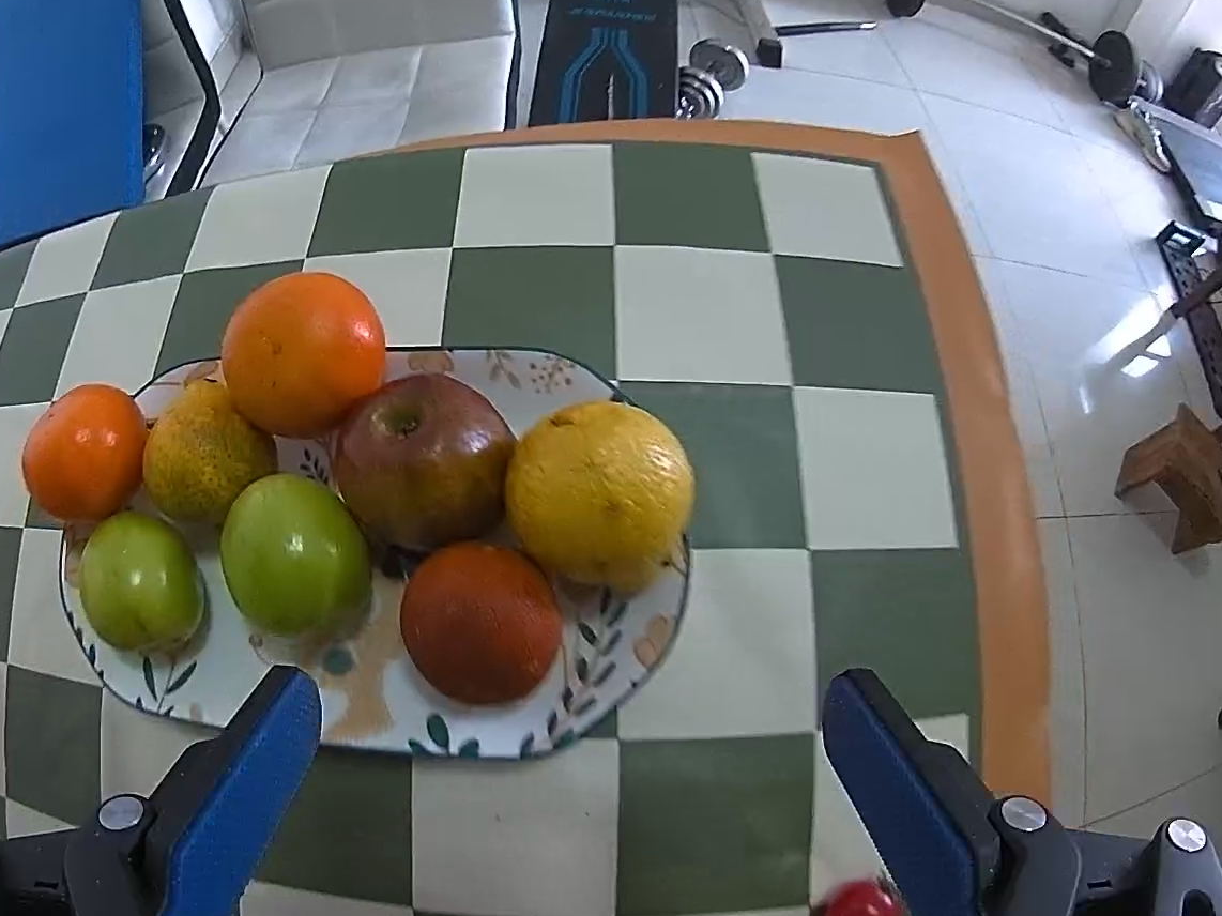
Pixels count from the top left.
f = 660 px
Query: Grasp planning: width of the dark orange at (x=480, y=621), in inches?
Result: Maybe 2.0 inches.
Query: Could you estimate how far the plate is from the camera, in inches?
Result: 9.2 inches.
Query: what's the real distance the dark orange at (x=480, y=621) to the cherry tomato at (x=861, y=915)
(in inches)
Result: Estimated: 7.2 inches.
